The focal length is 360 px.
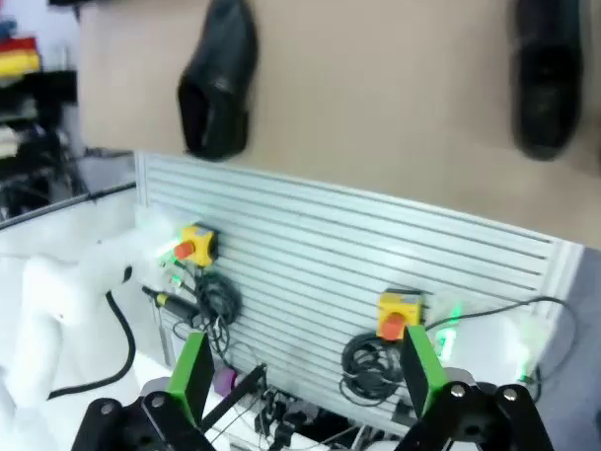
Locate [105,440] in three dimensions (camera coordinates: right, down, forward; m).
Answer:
(-0.053, 0.058, 0.074)

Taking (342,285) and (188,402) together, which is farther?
(342,285)

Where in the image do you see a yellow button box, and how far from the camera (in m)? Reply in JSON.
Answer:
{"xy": [194, 242], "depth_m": 0.804}

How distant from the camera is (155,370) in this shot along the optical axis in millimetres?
1026

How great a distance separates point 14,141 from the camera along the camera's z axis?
1315mm

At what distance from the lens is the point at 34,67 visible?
4.141 ft

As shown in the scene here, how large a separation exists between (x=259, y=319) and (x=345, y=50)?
2.139 ft

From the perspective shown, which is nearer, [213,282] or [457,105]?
[457,105]

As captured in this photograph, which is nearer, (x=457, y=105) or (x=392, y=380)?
(x=457, y=105)

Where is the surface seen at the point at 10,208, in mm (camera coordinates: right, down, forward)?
(-2502, -164, 2371)

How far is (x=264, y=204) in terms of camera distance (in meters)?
0.75

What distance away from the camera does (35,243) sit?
864mm

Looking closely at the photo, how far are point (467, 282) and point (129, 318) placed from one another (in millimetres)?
966

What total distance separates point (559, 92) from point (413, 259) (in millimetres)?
394

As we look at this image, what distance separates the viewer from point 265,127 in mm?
535

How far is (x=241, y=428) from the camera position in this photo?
2.862ft

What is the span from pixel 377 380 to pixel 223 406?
32.5cm

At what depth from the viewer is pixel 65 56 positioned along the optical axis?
7.370 ft
